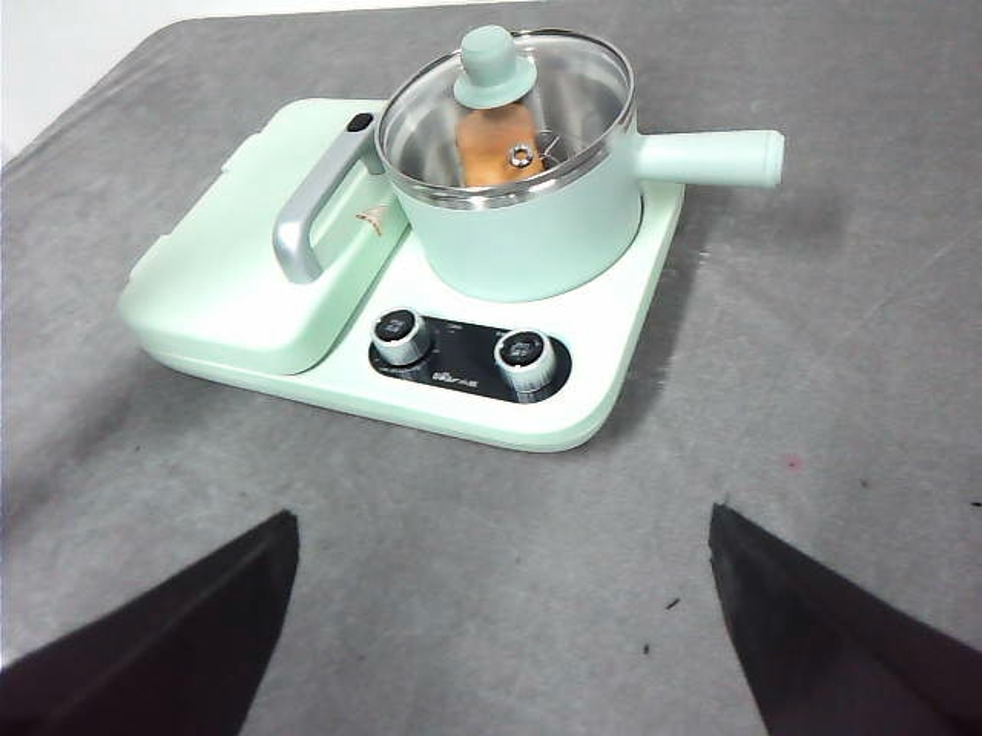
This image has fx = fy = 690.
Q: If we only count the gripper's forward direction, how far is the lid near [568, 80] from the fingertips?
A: about 38.0 centimetres
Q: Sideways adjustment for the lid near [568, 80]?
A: right 4.2 centimetres
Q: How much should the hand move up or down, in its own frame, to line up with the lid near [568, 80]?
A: up 8.2 centimetres
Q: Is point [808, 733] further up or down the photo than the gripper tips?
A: down
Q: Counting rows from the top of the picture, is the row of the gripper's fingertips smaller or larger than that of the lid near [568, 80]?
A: larger
